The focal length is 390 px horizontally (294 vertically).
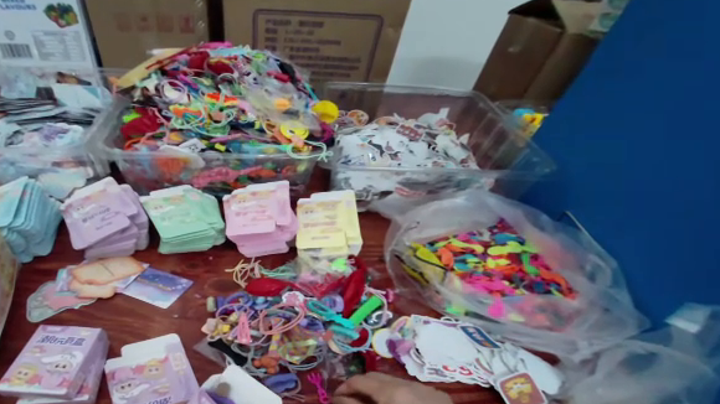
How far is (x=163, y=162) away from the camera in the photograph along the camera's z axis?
0.557 m

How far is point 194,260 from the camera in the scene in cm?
50.6

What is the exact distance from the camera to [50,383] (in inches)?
10.30

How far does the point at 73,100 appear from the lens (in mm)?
772

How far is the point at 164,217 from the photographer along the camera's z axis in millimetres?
495

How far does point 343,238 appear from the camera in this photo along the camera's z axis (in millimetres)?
524

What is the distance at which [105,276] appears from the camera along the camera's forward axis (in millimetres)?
438

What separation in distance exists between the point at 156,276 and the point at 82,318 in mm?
114

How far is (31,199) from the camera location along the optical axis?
18.31 inches

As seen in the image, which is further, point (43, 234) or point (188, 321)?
point (43, 234)

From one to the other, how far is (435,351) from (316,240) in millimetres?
230

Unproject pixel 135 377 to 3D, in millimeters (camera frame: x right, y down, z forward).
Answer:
(-222, 230, 318)

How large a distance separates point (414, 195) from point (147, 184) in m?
0.420

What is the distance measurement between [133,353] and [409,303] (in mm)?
347

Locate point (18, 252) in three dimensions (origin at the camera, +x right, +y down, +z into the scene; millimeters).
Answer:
(-434, 74, 419)

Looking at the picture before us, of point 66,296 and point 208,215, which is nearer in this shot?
point 66,296

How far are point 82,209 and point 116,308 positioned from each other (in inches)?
7.81

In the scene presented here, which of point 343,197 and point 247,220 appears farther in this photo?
point 343,197

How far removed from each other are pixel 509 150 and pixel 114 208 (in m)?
0.664

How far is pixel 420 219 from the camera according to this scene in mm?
517

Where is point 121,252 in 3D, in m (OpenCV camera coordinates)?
(-0.320, 0.082, 0.475)
